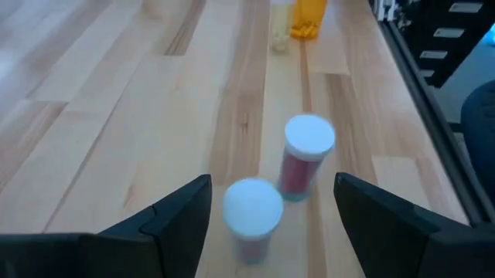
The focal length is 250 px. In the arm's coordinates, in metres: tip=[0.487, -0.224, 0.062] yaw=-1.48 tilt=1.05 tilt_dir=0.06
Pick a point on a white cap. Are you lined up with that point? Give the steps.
White cap: at (253, 201)
Where the gripper would land, going straight down: (273, 185)
Offset right in the image ≈ -0.009 m
Offset up in the image ≈ -0.008 m
Image right, in the arm's axes = (cos(yaw), sin(yaw)) = (cos(-1.48), sin(-1.48)) = (0.091, -0.996)
Image up, in the arm's axes = (-sin(yaw), cos(yaw)) = (0.996, 0.091)
Move = offset right × image right + offset up × image up = -0.009 × (0.091, -0.996) + (-0.008) × (0.996, 0.091) = (-0.009, 0.008) m
New position = tip + move = (0.487, -0.224) + (-0.009, 0.008) = (0.478, -0.216) m
Distance to move = √((-0.009)² + 0.008²) = 0.012 m
Lined up (within 0.02 m)? 0.012 < 0.02, so yes
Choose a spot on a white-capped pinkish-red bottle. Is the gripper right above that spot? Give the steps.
White-capped pinkish-red bottle: at (310, 132)
Where the gripper would land, going straight down: (273, 185)
Offset right in the image ≈ 0.021 m
Offset up in the image ≈ 0.031 m
Image right, in the arm's axes = (cos(yaw), sin(yaw)) = (cos(-1.48), sin(-1.48)) = (0.091, -0.996)
Image up, in the arm's axes = (-sin(yaw), cos(yaw)) = (0.996, 0.091)
Move = offset right × image right + offset up × image up = 0.021 × (0.091, -0.996) + 0.031 × (0.996, 0.091) = (0.033, -0.018) m
New position = tip + move = (0.487, -0.224) + (0.033, -0.018) = (0.520, -0.242) m
Distance to move = √(0.033² + (-0.018)²) = 0.038 m
Lined up (within 0.02 m)? 0.038 ≥ 0.02, so no
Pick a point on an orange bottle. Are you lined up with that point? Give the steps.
Orange bottle: at (308, 12)
Where the gripper would land, going straight down: (273, 185)
Offset right in the image ≈ 0.054 m
Offset up in the image ≈ 0.229 m
Image right, in the arm's axes = (cos(yaw), sin(yaw)) = (cos(-1.48), sin(-1.48)) = (0.091, -0.996)
Image up, in the arm's axes = (-sin(yaw), cos(yaw)) = (0.996, 0.091)
Move = offset right × image right + offset up × image up = 0.054 × (0.091, -0.996) + 0.229 × (0.996, 0.091) = (0.233, -0.033) m
New position = tip + move = (0.487, -0.224) + (0.233, -0.033) = (0.720, -0.257) m
Distance to move = √(0.233² + (-0.033)²) = 0.235 m
Lined up (within 0.02 m)? 0.235 ≥ 0.02, so no
